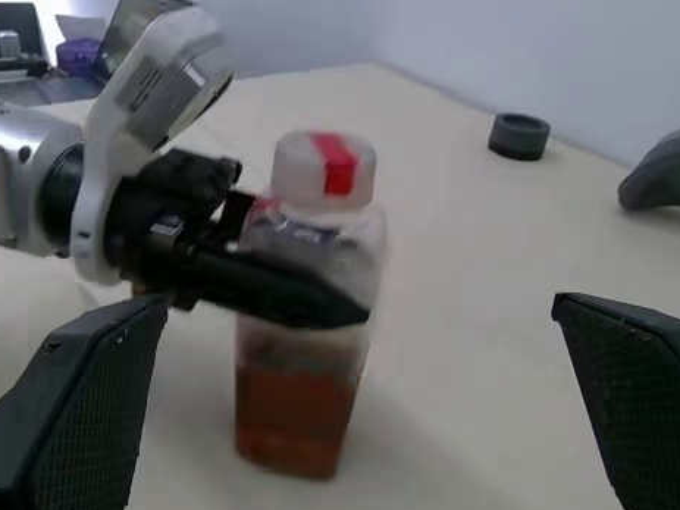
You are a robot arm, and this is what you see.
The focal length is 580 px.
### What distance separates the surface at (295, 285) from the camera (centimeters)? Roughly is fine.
21 cm

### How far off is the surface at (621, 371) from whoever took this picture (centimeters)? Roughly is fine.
9 cm

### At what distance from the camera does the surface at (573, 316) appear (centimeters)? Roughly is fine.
10 cm

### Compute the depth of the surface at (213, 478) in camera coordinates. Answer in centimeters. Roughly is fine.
27 cm

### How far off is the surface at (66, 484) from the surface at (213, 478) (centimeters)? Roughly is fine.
22 cm

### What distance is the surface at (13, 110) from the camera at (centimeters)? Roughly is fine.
24 cm

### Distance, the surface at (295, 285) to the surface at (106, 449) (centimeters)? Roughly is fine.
13 cm

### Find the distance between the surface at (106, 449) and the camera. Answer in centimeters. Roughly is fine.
7 cm

